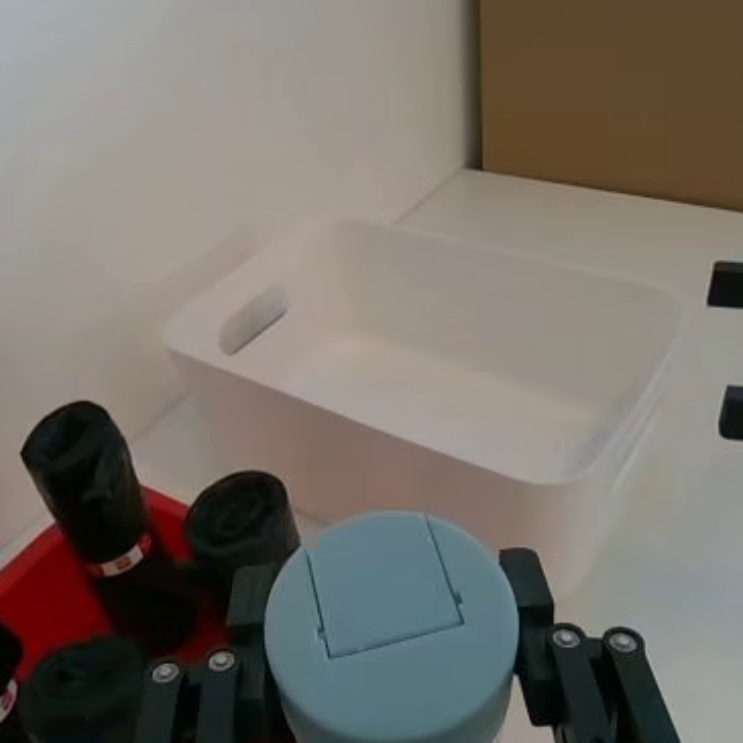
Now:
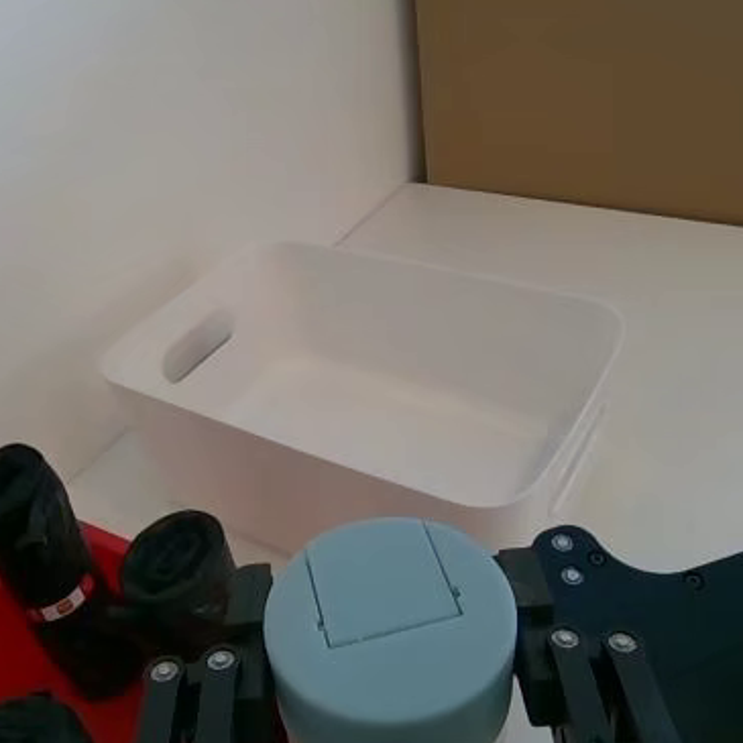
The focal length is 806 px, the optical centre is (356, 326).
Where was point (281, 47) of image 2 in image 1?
[345, 27]
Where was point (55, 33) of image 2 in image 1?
[129, 3]
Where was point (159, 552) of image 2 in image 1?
[223, 509]
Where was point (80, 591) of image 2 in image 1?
[138, 549]
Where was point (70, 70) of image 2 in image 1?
[141, 40]
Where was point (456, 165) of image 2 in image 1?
[513, 152]
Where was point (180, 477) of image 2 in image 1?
[234, 447]
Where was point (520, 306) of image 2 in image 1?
[580, 290]
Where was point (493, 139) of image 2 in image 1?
[552, 127]
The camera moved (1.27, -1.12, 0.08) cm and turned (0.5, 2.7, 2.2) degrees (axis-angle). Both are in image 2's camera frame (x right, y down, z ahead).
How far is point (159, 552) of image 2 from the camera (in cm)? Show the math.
Same point in image 1: (223, 509)
Lens distortion: small
Without the rotation = (223, 509) rotated by (-0.5, -2.7, -2.2) degrees = (191, 524)
Parallax in x = 191 - 159 = 32 px
Pixels from centre = 191 - 356 = -165 px
Depth = (focal length * move right - pixels from centre * move ahead) / parallax = (806 * 1.27 - (-165) * 0.08) / 32 = (1023.62 - (-13.2)) / 32 = 1036.82 / 32 = 32.4 cm
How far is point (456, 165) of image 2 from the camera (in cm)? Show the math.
Same point in image 1: (513, 152)
Lens distortion: small
Without the rotation = (513, 152) rotated by (-0.5, -2.7, -2.2) degrees = (467, 156)
Parallax in x = 467 - 456 = 11 px
Pixels from centre = 467 - 356 = 111 px
Depth = (focal length * move right - pixels from centre * move ahead) / parallax = (806 * 1.27 - 111 * 0.08) / 11 = (1023.62 - 8.88) / 11 = 1014.74 / 11 = 92.2 cm
